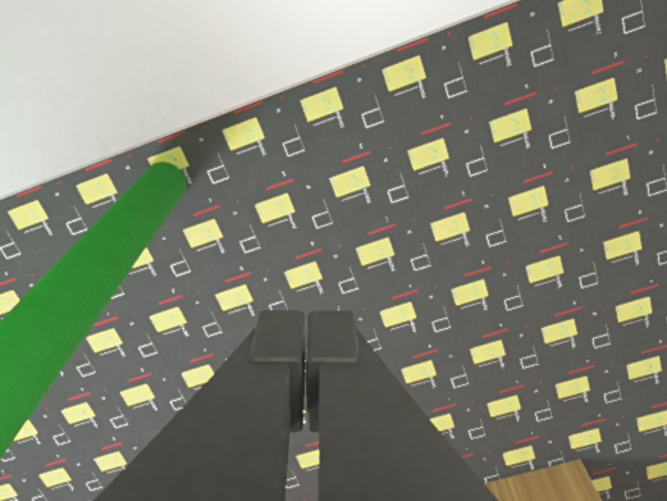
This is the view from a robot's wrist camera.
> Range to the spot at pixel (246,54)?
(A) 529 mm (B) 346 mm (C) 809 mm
B
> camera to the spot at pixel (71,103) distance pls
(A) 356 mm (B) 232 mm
A
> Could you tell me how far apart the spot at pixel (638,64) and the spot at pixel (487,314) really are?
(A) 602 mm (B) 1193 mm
A
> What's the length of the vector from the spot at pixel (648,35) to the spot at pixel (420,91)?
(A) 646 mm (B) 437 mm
B
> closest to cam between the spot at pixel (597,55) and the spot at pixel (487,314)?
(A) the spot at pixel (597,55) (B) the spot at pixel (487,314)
A
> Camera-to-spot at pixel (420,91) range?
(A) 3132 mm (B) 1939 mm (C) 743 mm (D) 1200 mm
D
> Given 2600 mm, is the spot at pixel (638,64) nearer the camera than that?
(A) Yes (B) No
A
